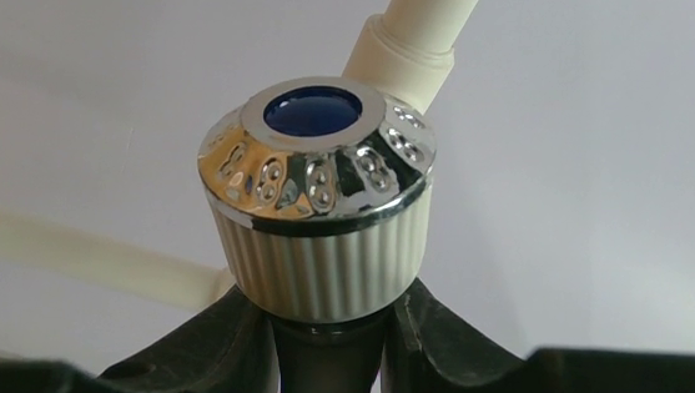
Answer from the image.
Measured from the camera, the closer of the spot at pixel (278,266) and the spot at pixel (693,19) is the spot at pixel (278,266).
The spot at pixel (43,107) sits 19 inches from the camera.
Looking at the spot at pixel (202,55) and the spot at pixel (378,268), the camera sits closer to the spot at pixel (378,268).
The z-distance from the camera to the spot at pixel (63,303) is 21 inches.
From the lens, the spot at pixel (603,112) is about 21 inches away.
